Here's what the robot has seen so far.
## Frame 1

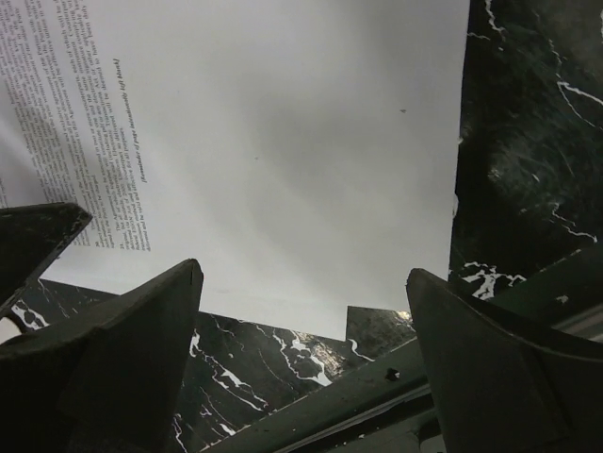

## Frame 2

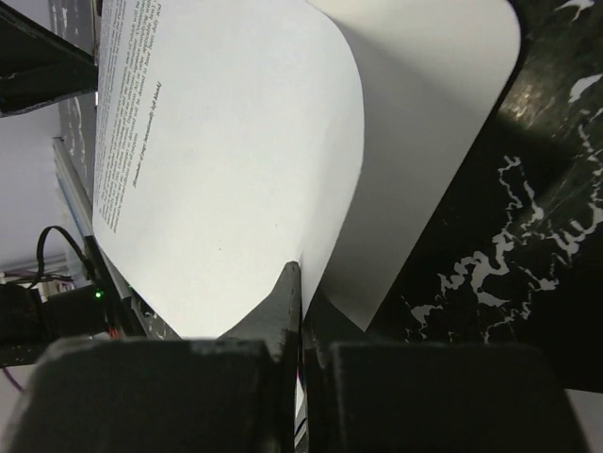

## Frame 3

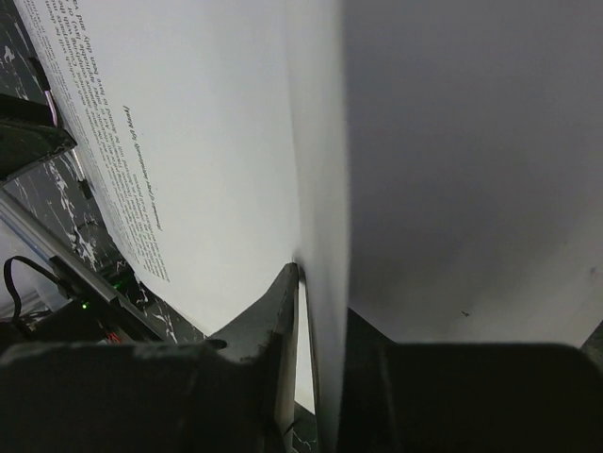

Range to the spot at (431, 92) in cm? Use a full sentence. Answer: The range from the camera to the spot at (431, 92) is 11.2 cm.
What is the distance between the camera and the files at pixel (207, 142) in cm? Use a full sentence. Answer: Along the camera's viewing axis, the files at pixel (207, 142) are 16.7 cm out.
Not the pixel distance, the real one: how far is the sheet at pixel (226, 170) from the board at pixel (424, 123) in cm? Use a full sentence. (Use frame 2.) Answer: The vector from the sheet at pixel (226, 170) to the board at pixel (424, 123) has a length of 10.3 cm.
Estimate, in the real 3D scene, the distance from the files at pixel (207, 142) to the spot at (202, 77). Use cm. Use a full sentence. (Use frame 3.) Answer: The estimated distance from the spot at (202, 77) to the files at pixel (207, 142) is 2.8 cm.
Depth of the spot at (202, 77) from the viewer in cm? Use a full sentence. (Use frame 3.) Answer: The distance between the lens and the spot at (202, 77) is 15.1 cm.
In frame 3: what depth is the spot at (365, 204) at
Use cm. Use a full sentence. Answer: Looking through the camera, the spot at (365, 204) is about 13.9 cm away.
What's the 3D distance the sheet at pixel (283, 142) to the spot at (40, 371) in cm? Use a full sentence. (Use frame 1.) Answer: The segment joining the sheet at pixel (283, 142) and the spot at (40, 371) has a length of 14.9 cm.
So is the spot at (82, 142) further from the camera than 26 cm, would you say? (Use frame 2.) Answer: Yes.
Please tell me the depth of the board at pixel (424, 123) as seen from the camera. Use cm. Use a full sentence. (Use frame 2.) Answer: By my estimate, the board at pixel (424, 123) is 10.2 cm from the camera.
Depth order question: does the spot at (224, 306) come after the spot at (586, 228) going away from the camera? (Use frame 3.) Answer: Yes.
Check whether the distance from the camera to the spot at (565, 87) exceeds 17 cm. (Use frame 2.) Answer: No.
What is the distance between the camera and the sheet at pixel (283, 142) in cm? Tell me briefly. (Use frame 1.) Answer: The sheet at pixel (283, 142) sits 18.9 cm from the camera.
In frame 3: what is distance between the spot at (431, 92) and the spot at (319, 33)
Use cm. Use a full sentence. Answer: As the crow flies, the spot at (431, 92) to the spot at (319, 33) is 4.0 cm.
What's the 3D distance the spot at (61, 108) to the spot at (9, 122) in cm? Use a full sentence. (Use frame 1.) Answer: The distance of the spot at (61, 108) from the spot at (9, 122) is about 4.8 cm.
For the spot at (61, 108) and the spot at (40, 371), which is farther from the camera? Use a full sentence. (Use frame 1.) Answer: Comparing the spot at (40, 371) and the spot at (61, 108), the more distant object is the spot at (61, 108).
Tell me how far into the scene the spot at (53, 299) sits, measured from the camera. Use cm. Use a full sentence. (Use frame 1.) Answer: The camera sees the spot at (53, 299) at a depth of 29.3 cm.
